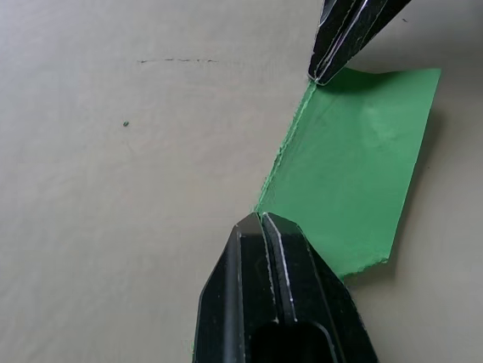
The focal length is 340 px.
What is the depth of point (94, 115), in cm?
12.4
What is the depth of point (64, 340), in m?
0.09
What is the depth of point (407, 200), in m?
0.11
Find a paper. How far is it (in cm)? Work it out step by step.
Location: (338, 180)
Edges: (283, 143), (410, 179)
Size in the image = √((410 - 283)² + (179 - 143)²) = 132 px
True size ≈ 4.5 cm
Depth = focal length · true size / size in the image = 340 · 4.5 / 132 = 11.6 cm
